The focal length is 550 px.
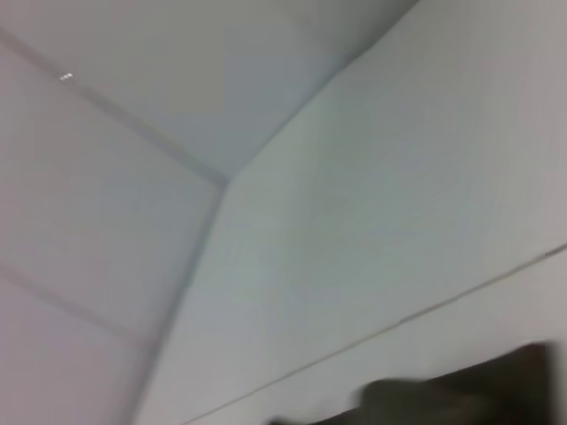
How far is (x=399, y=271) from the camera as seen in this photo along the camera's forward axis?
1.639 feet

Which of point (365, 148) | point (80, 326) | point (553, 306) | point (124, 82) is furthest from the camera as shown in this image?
point (124, 82)

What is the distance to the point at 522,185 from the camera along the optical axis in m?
0.429

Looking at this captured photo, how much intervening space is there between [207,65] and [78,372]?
0.572 m

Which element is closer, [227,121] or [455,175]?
[455,175]

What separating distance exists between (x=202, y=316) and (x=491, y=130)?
1.813 ft

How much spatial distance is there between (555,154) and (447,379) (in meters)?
0.189

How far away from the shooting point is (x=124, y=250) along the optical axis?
1017 millimetres

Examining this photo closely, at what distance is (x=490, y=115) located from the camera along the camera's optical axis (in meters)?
0.522

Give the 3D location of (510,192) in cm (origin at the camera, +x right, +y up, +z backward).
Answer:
(17.9, 1.6, -43.7)

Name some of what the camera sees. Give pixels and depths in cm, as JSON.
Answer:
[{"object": "shirt", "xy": [447, 405], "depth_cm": 35.4}]

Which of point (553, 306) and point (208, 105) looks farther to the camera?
point (208, 105)

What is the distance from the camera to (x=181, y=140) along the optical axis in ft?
3.734

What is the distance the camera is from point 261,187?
3.283 feet

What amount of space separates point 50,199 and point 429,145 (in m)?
0.682

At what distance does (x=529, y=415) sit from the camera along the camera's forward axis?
307mm

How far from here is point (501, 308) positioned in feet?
1.238

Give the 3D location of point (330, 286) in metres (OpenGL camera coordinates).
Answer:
(0.051, -0.079, -0.591)
